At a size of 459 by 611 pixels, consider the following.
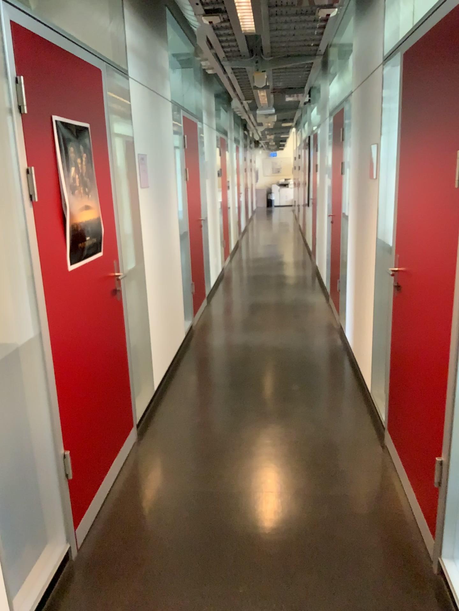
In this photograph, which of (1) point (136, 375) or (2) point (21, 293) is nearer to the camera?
(2) point (21, 293)

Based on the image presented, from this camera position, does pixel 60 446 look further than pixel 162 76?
No

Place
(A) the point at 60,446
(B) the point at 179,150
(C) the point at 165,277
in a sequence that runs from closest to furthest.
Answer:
(A) the point at 60,446 < (C) the point at 165,277 < (B) the point at 179,150

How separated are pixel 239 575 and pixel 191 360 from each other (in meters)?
2.45

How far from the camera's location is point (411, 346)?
7.62 ft

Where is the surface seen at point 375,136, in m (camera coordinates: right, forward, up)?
(0.95, 3.29, 1.05)

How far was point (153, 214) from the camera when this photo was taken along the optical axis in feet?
12.5

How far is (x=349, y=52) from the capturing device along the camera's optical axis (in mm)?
3943

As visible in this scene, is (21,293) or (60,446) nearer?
(21,293)

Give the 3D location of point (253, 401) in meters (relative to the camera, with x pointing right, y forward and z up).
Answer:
(0.18, 3.60, -0.72)

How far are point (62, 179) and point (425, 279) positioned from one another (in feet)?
5.13

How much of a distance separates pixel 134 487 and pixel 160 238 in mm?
1991

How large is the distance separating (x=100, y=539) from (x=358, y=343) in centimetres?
243

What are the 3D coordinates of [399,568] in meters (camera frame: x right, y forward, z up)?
(0.69, 2.06, -1.09)

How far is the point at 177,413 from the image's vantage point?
136 inches

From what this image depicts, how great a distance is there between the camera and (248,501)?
2.49 meters

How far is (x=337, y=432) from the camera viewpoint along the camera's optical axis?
3.11m

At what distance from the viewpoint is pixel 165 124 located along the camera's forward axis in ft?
13.4

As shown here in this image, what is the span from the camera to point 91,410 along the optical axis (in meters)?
2.41

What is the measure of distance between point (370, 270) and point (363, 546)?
1.84 meters

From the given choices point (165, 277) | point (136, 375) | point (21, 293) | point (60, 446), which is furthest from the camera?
point (165, 277)

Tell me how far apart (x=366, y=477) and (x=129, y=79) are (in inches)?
107

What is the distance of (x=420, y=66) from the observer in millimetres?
2012
